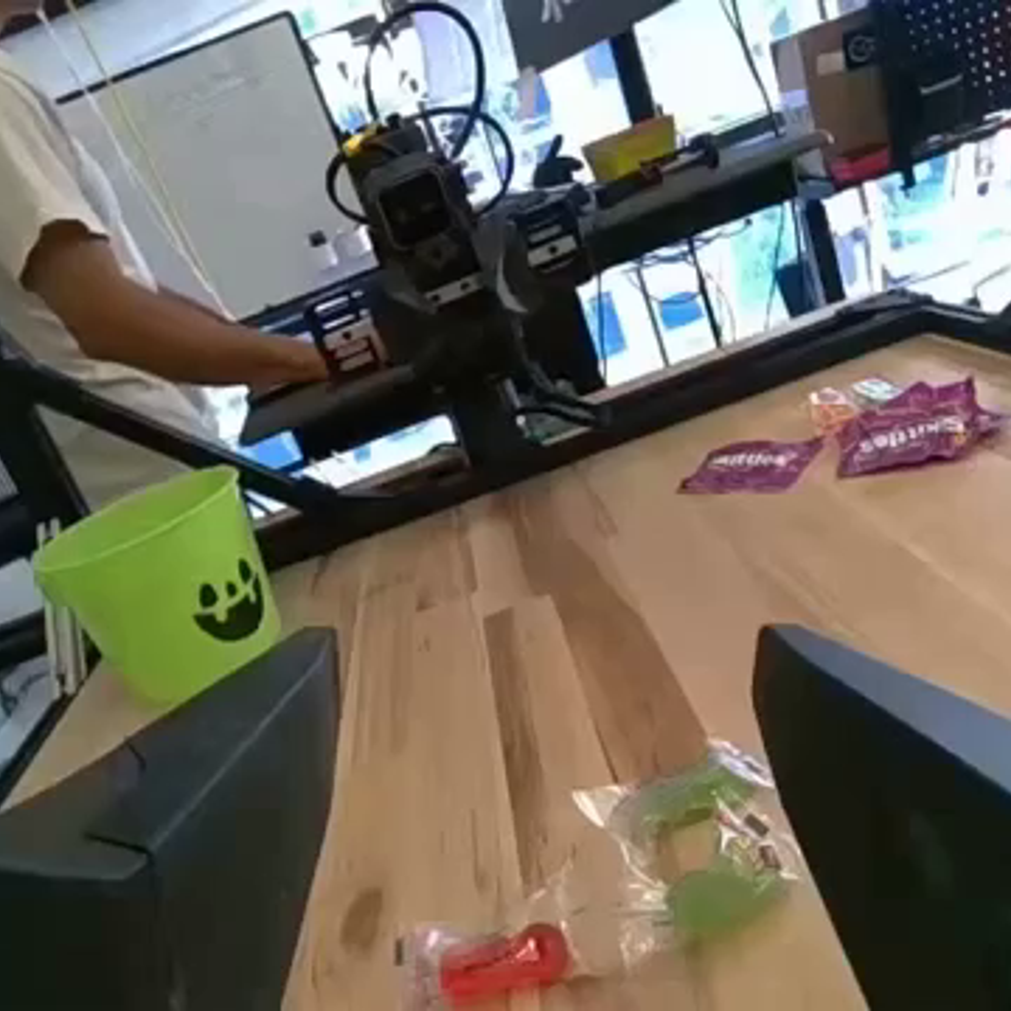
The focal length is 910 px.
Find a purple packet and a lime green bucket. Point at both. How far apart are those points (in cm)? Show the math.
Purple packet: pixel (762, 464), depth ~ 61.1 cm
Lime green bucket: pixel (153, 571), depth ~ 56.1 cm
Gap across the image ~ 39.8 cm
Depth gap = 61.1 - 56.1 = 5.0 cm
Straight-line distance = sqrt(gap across the image**2 + depth gap**2) = sqrt(39.8**2 + 5.0**2) = 40.1 cm
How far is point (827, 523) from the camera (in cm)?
51.2
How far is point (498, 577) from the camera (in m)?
0.61
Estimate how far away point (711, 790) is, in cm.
35.0
